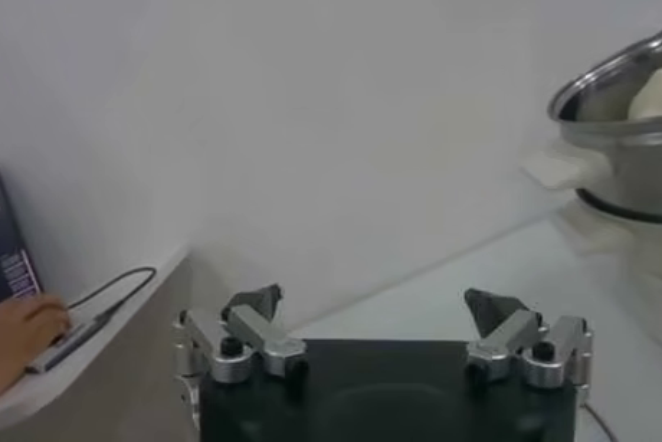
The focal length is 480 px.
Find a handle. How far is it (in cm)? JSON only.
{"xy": [566, 166], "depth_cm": 36.0}
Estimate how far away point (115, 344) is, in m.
0.801
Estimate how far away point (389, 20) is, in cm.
65.2
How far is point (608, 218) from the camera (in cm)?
36.7
